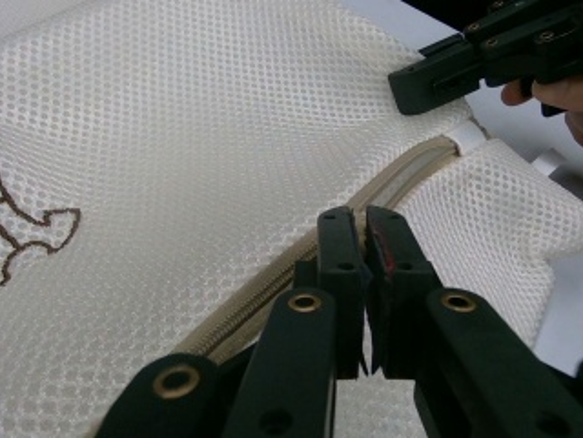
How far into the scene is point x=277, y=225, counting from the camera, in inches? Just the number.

5.8

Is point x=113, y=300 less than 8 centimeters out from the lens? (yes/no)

No.

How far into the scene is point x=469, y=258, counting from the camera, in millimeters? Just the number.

170

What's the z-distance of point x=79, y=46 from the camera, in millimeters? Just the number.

208

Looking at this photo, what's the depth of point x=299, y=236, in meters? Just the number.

0.136

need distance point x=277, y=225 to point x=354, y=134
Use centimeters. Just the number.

7.8

